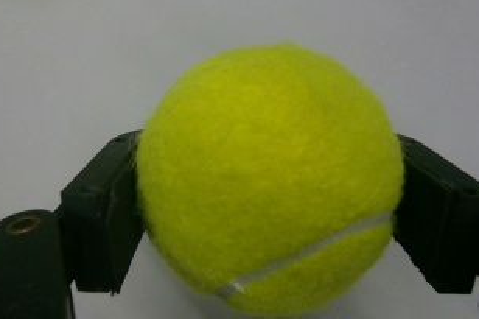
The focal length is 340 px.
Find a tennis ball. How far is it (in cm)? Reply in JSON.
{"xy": [271, 156], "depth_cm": 6.8}
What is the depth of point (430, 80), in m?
0.164
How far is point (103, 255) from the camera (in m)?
0.069
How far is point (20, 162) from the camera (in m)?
0.147
